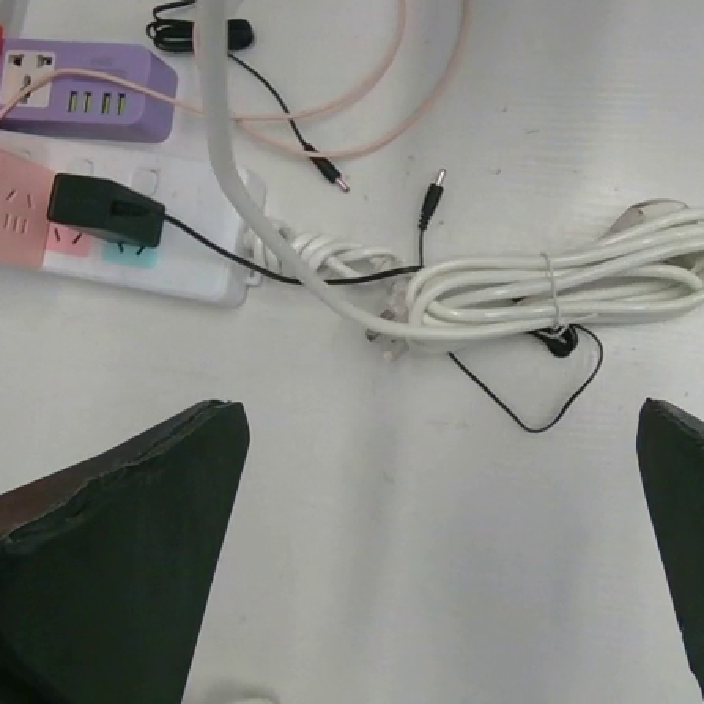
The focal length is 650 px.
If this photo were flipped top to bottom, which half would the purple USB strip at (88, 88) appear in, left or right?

left

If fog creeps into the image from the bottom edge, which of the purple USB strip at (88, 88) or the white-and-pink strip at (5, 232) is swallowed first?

the white-and-pink strip

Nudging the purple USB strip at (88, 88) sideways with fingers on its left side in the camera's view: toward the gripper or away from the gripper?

toward the gripper

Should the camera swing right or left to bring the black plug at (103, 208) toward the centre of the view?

left

